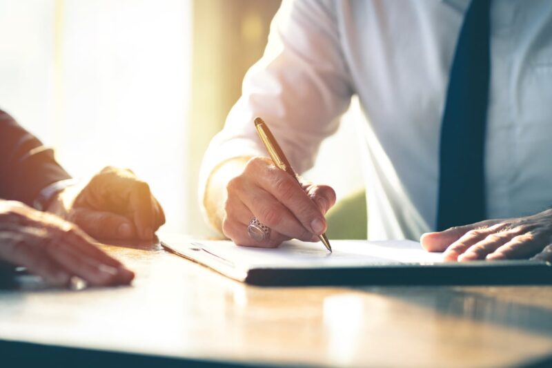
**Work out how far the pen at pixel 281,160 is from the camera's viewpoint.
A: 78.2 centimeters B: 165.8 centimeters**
A

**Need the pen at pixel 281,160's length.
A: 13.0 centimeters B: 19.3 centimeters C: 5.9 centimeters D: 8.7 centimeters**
A

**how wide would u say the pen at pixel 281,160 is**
1.0 centimeters

